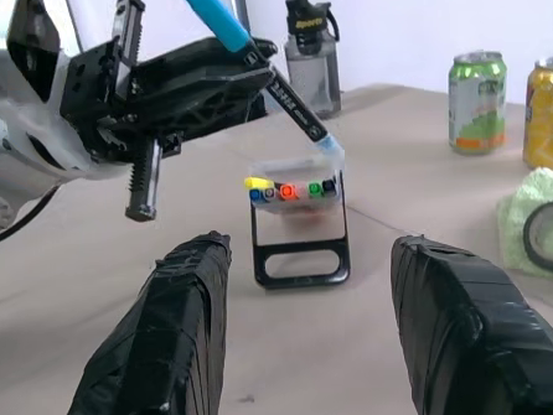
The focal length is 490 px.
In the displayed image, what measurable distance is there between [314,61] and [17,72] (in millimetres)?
600

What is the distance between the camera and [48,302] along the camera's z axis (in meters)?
0.43

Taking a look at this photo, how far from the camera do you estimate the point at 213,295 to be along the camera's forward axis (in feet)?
0.26

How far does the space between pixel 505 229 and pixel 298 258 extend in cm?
16.0

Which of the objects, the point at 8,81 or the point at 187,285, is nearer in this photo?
the point at 187,285

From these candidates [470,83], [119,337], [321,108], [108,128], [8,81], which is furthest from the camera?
[321,108]

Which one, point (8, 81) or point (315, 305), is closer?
point (8, 81)

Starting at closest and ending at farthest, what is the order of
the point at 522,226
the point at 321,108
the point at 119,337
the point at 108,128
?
the point at 119,337 → the point at 108,128 → the point at 522,226 → the point at 321,108

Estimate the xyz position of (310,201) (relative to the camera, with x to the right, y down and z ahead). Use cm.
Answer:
(2.6, -0.4, 37.0)

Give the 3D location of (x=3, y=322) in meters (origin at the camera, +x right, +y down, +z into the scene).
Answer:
(-0.236, 0.100, 0.411)

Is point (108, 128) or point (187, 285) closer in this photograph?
point (187, 285)

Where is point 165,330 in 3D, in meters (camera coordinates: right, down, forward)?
(-0.015, 0.016, 0.064)

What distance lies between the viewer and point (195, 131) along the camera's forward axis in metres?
0.25

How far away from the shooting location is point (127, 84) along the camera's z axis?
23.8 cm

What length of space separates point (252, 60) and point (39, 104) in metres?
0.10

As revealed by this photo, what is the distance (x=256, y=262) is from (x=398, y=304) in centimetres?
29.9

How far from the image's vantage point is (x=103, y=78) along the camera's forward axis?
230mm

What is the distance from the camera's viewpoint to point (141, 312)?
6.7 centimetres

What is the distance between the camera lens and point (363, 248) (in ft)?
1.38

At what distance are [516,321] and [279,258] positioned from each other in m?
0.35

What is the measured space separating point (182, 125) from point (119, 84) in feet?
0.12

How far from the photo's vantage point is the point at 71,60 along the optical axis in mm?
249

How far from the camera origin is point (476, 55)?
54.1 centimetres
